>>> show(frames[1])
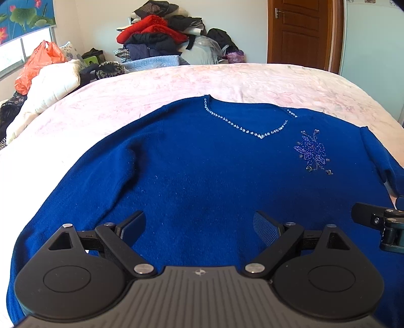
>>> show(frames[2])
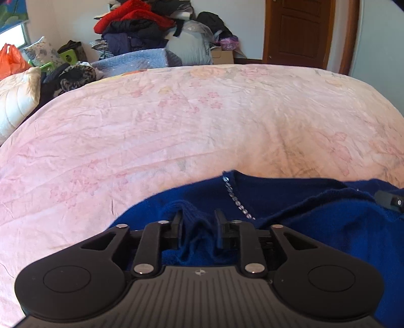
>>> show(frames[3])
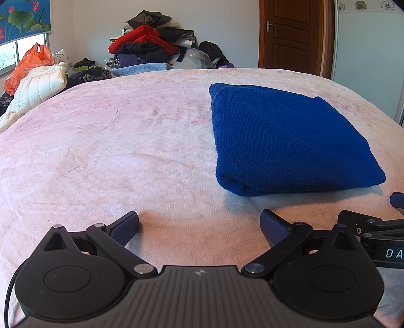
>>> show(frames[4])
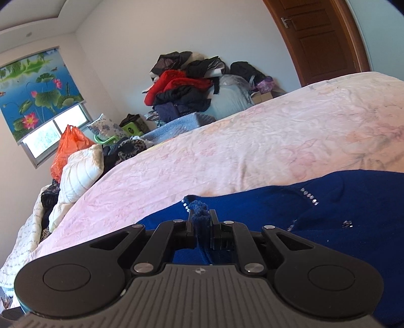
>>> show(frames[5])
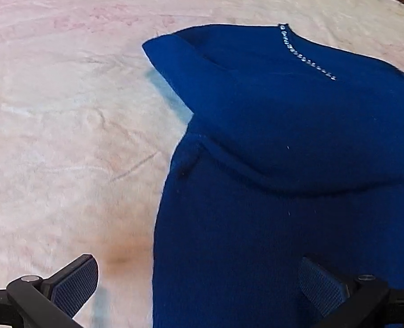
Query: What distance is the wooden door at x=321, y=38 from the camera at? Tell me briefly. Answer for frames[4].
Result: About 55.9 inches.
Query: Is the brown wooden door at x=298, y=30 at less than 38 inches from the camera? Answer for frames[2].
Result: No
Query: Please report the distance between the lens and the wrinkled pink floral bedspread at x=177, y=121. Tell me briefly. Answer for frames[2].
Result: Estimated at 12.2 inches.
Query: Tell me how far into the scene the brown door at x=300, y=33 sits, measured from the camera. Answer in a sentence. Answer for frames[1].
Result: The depth is 65.3 inches.
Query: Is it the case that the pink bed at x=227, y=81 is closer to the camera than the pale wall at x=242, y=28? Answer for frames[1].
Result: Yes
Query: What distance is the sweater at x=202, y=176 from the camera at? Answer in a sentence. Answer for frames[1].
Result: The depth is 10.1 inches.
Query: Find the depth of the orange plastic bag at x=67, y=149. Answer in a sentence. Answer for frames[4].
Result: I'd estimate 39.0 inches.
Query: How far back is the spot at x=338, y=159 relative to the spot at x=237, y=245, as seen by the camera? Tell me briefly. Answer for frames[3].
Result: Just about 1.2 inches.
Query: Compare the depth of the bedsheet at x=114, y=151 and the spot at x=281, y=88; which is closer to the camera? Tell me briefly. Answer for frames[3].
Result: Looks like the bedsheet at x=114, y=151.
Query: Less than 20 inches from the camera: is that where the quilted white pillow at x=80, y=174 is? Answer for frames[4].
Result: No
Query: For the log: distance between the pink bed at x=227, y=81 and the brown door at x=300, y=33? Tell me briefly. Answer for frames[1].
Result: 86.2 inches or so.
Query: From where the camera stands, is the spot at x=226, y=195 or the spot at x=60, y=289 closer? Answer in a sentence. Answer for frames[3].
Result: The spot at x=60, y=289 is nearer the lens.
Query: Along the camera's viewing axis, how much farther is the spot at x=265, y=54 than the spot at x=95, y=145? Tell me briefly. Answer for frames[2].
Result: Around 61.4 inches deeper.
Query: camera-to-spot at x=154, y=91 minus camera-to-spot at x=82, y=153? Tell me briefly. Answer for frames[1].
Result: Around 6.6 inches deeper.
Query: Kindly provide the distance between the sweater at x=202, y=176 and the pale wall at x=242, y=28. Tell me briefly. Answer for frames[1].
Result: Just about 93.1 inches.
